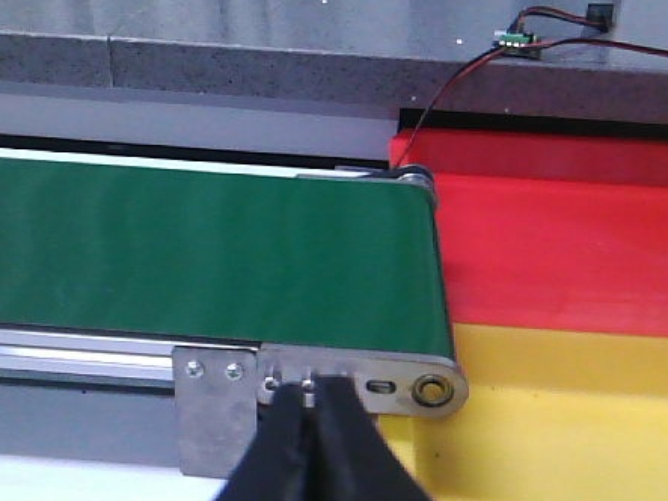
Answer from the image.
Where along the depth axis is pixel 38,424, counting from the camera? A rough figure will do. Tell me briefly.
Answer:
Pixel 38,424 is at a depth of 34 centimetres.
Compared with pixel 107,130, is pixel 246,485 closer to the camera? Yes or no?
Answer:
yes
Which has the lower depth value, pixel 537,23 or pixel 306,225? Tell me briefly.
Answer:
Of pixel 537,23 and pixel 306,225, the lower depth value goes to pixel 306,225.
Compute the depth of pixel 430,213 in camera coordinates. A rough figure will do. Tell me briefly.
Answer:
Looking through the camera, pixel 430,213 is about 39 centimetres away.
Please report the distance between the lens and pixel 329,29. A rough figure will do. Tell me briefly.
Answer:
Pixel 329,29 lies at roughly 59 centimetres from the camera.
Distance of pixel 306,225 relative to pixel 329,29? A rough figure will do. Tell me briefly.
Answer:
In the real scene, pixel 329,29 and pixel 306,225 are separated by 27 centimetres, point to point.
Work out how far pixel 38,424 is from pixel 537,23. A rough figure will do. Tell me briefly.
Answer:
Taking depth into account, pixel 38,424 and pixel 537,23 are 50 centimetres apart.
